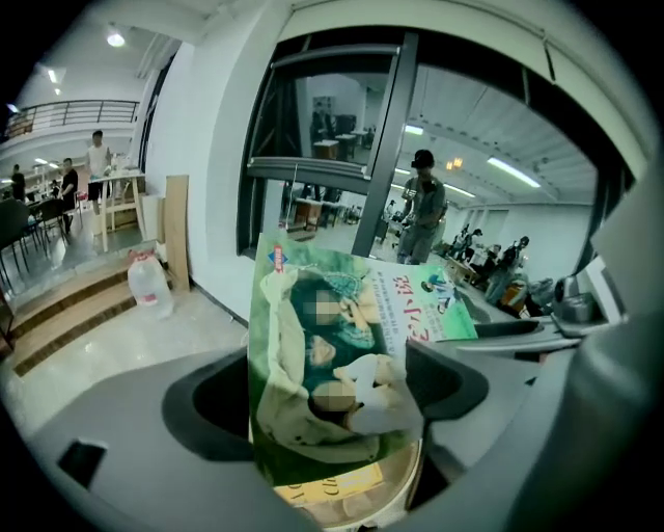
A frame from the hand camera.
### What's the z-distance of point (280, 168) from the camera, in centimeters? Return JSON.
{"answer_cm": 80.2}

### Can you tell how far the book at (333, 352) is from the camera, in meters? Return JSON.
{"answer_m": 0.099}

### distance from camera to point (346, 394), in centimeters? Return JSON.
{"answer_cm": 8.8}

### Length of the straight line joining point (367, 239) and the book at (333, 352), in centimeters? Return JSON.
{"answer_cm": 68.0}

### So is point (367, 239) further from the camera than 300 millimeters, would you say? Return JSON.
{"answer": true}

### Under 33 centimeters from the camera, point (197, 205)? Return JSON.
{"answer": false}

